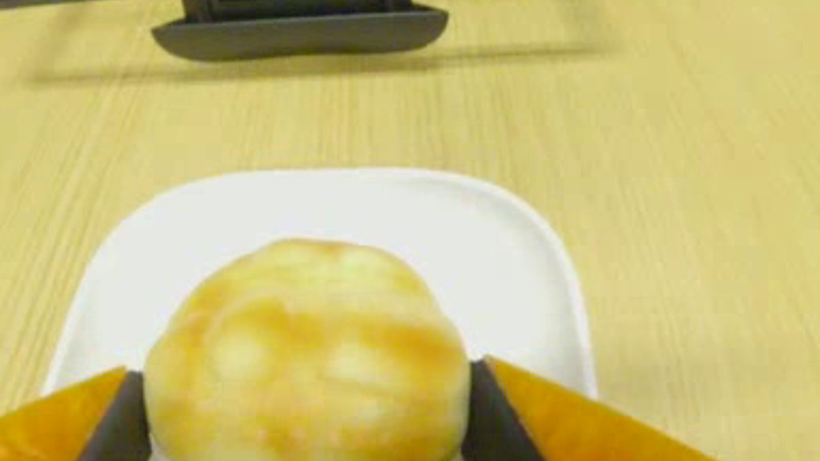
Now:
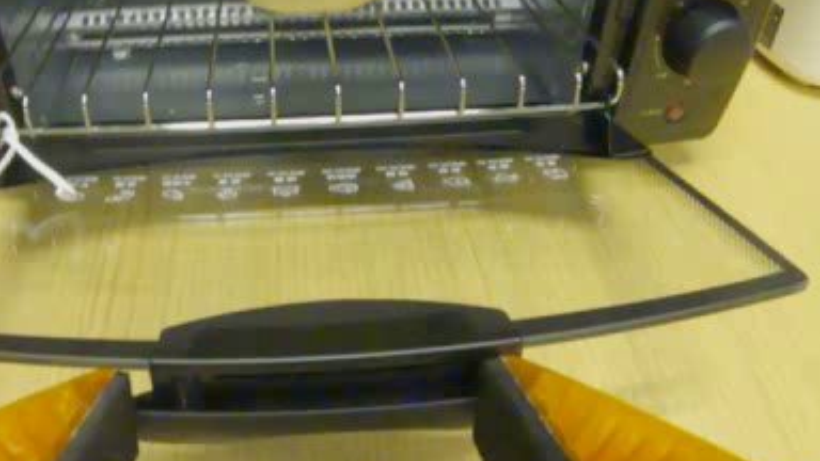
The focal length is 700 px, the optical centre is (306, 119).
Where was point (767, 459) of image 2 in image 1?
[678, 93]
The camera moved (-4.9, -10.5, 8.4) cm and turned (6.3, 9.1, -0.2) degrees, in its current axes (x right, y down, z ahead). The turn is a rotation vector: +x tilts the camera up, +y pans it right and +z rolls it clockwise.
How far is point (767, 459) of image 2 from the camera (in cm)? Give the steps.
Match in image 1: (678, 93)
Lens distortion: too large to triangulate
Estimated depth ≈ 15.6 cm
